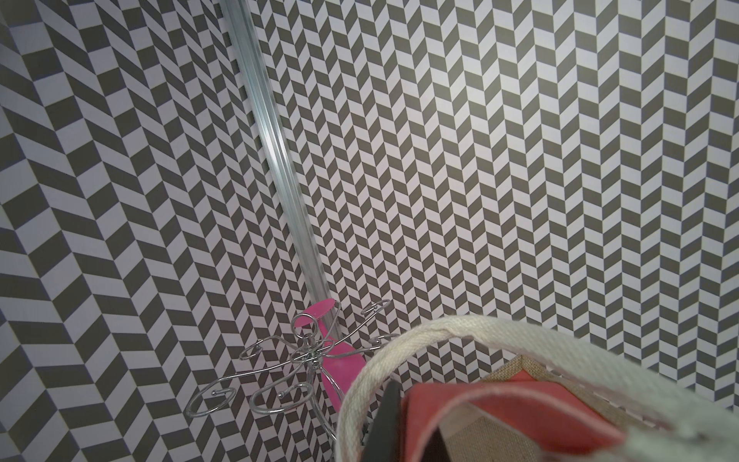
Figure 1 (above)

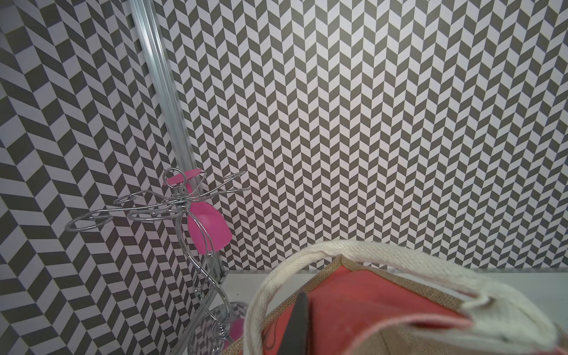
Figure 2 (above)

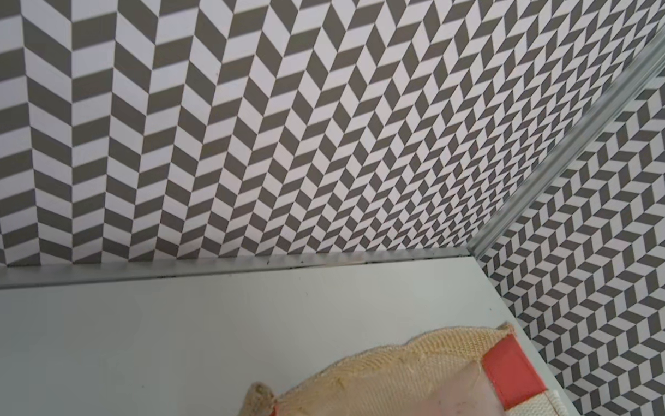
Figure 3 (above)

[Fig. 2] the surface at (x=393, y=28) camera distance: 402 mm
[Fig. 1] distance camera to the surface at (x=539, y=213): 408 mm
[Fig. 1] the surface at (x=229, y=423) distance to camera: 352 mm
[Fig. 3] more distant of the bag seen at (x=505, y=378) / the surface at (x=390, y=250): the surface at (x=390, y=250)
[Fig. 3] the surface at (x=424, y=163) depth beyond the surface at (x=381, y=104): 118 mm
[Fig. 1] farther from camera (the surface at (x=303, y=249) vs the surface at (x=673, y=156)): the surface at (x=303, y=249)
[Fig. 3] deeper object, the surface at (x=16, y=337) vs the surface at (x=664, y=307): the surface at (x=664, y=307)
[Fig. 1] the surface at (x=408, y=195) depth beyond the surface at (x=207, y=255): 104 mm
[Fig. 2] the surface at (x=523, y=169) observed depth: 484 mm
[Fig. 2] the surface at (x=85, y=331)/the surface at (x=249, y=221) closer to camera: the surface at (x=85, y=331)
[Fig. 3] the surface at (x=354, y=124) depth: 414 mm
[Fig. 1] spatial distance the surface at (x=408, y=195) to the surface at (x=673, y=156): 366 mm
